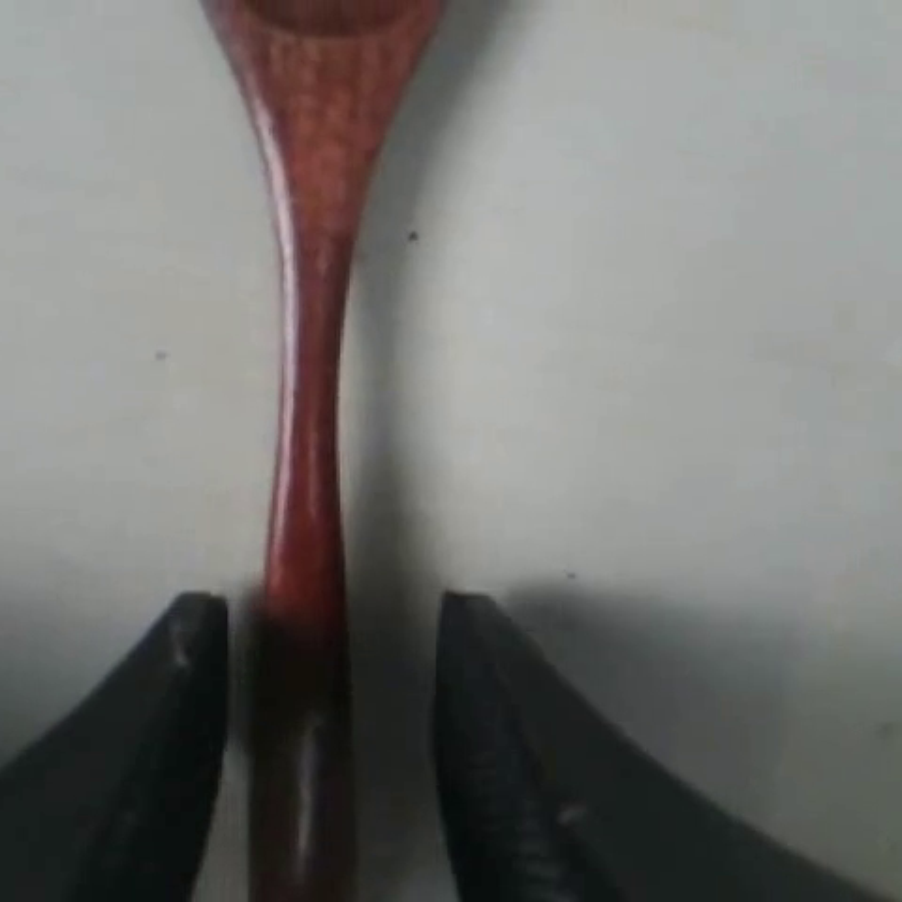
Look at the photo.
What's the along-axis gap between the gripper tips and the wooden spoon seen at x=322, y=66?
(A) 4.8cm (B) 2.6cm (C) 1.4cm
(C) 1.4cm

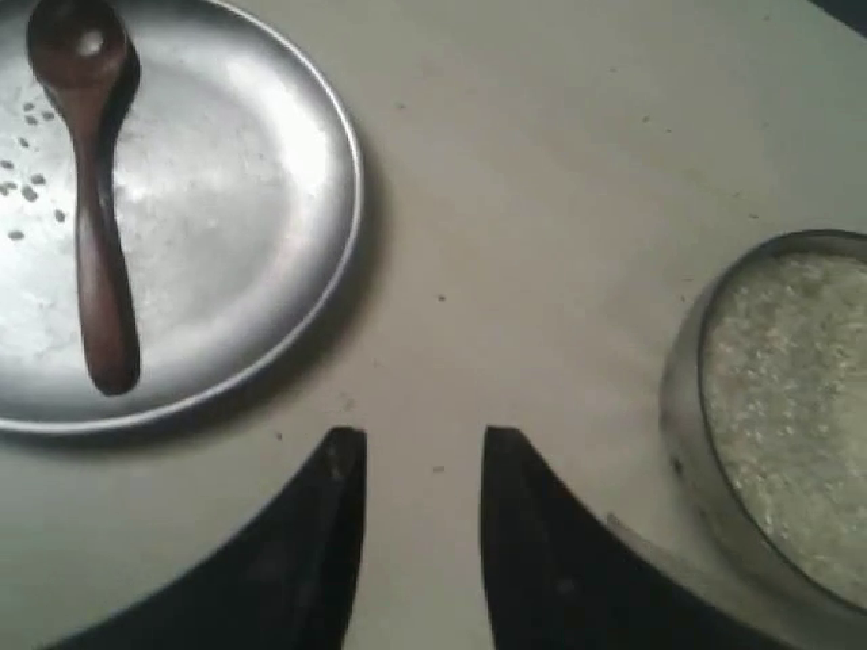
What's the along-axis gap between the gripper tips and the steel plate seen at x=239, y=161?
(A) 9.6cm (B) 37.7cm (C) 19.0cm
(C) 19.0cm

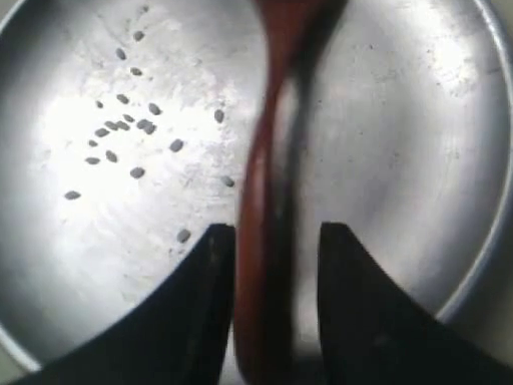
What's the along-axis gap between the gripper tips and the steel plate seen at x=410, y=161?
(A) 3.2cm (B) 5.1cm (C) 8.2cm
(B) 5.1cm

